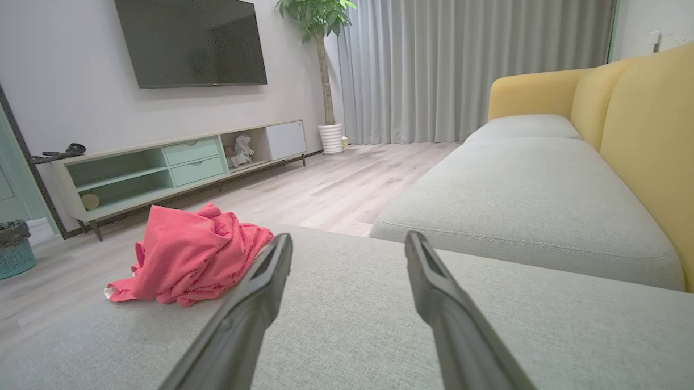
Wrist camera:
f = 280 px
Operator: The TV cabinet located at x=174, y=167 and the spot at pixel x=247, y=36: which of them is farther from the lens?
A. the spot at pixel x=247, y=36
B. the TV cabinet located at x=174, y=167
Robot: A
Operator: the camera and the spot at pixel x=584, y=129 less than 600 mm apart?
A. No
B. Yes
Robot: A
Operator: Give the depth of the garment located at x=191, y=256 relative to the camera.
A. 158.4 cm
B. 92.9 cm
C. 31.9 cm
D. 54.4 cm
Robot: C
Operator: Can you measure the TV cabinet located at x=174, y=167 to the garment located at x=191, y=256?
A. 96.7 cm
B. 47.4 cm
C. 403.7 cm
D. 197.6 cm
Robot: D
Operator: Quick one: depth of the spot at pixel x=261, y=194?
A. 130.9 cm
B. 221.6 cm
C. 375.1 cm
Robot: B
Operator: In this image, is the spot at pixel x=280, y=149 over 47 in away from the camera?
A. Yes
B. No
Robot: A
